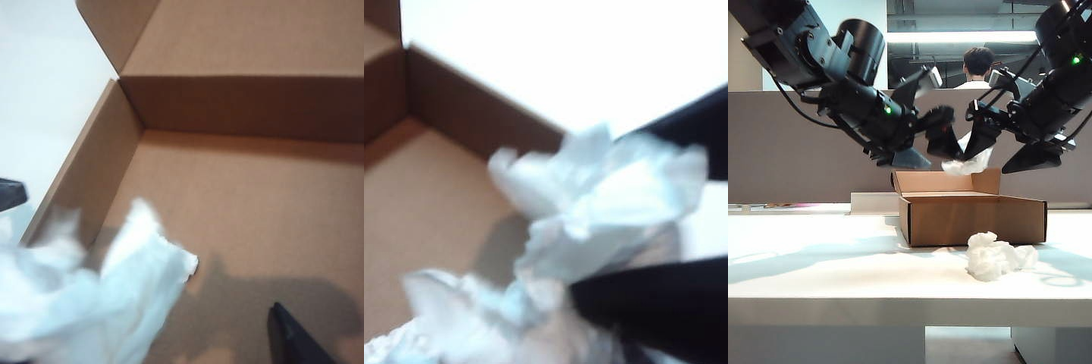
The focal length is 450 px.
Robot, how far are your fingertips from the hanging wad at x=609, y=196 (mm)? A rough figure will do.

Approximately 52 millimetres.

